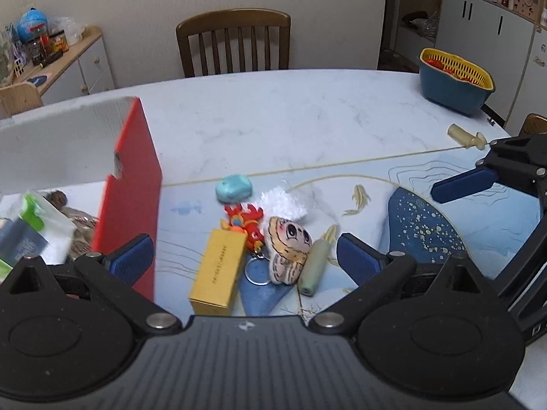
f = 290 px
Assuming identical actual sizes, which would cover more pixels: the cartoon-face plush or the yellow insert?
the cartoon-face plush

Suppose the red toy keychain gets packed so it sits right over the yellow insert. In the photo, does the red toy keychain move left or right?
right

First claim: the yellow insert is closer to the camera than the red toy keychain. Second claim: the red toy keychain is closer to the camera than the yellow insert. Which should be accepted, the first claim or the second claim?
the second claim

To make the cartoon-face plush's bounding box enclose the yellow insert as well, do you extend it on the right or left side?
right

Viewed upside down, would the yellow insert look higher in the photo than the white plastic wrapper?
no

